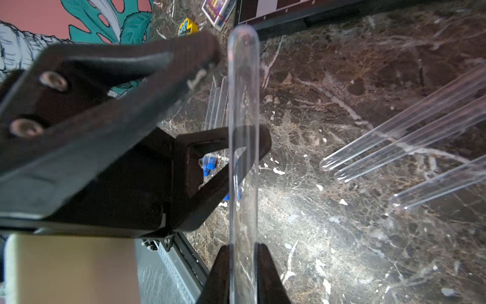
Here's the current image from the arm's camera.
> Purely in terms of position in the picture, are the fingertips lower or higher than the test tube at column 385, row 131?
Lower.
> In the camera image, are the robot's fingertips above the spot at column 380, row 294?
Yes.
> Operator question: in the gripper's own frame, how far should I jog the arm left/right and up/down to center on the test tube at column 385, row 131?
Right 0.144 m; up 0.033 m.
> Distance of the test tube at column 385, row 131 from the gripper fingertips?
~0.179 m.
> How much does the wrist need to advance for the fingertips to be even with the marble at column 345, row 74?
~0.151 m.
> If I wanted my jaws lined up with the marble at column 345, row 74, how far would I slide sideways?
Right 0.118 m.
